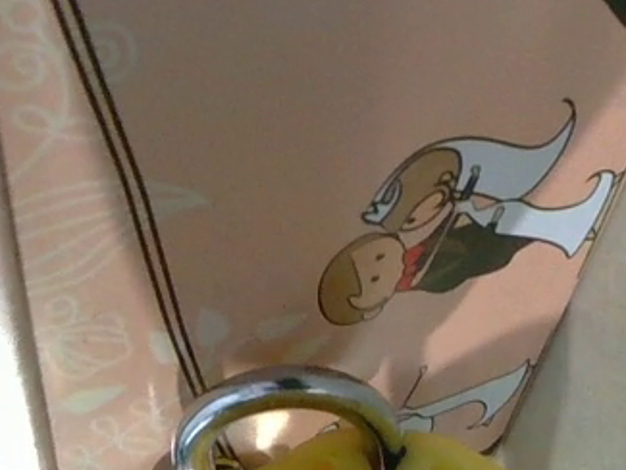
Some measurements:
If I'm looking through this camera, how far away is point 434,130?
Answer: 71 mm
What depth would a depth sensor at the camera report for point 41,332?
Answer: 68 mm
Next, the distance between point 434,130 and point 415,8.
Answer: 14 mm
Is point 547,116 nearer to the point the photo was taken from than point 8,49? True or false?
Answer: false
